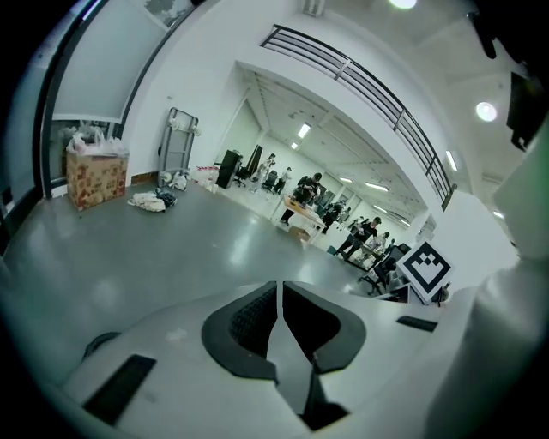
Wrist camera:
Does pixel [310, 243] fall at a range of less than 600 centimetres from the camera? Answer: Yep
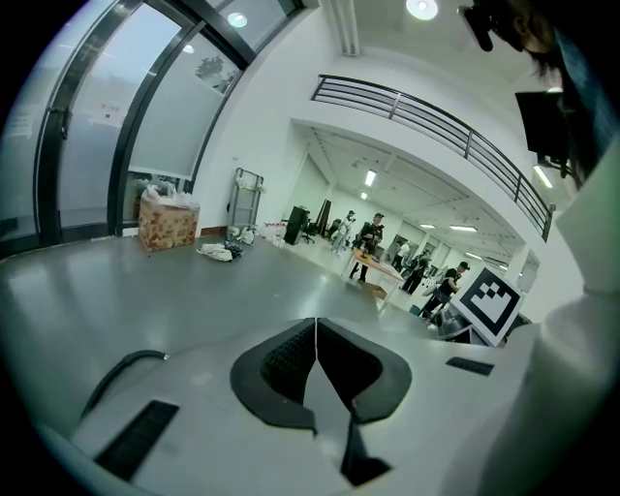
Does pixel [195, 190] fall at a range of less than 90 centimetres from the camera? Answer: Nope
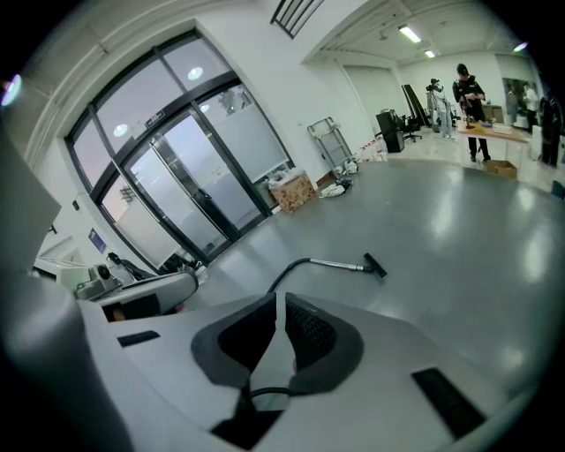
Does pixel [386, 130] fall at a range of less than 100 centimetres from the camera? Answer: Nope
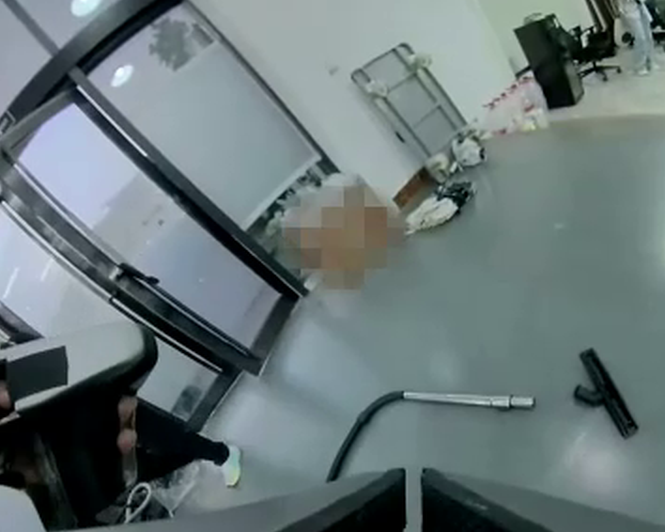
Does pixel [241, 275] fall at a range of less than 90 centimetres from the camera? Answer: Nope
